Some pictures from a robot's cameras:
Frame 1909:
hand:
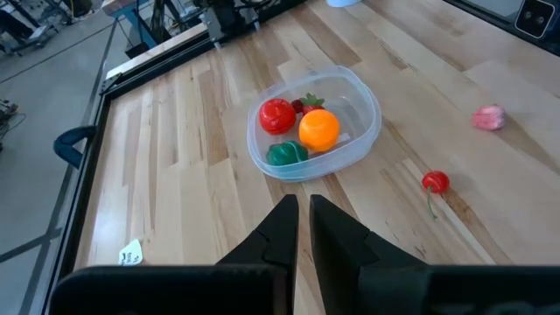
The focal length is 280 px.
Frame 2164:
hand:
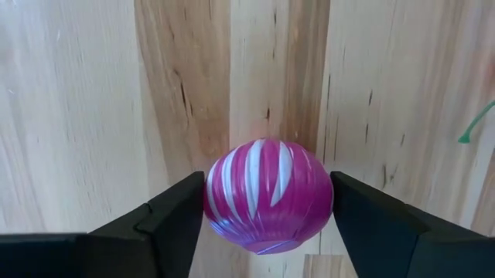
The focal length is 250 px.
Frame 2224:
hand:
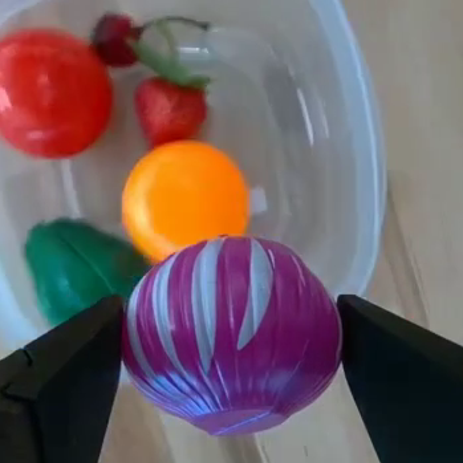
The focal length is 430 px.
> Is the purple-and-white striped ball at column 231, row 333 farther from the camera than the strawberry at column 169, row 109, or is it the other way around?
The strawberry
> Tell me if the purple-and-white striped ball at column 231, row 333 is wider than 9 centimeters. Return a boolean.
False
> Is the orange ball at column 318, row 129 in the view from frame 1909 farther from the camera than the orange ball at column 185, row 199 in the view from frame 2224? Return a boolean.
True
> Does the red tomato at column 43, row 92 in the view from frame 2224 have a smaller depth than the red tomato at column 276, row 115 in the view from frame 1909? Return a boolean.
True
